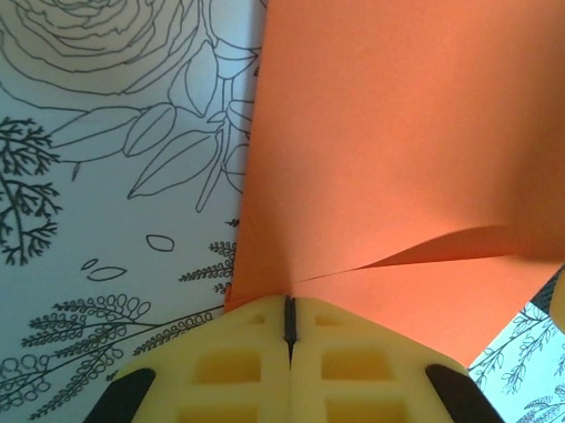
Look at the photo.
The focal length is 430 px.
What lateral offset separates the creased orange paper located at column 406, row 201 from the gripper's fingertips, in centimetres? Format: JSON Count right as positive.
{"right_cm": 2.8}
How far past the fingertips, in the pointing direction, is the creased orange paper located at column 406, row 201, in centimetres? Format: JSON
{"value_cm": 1.9}
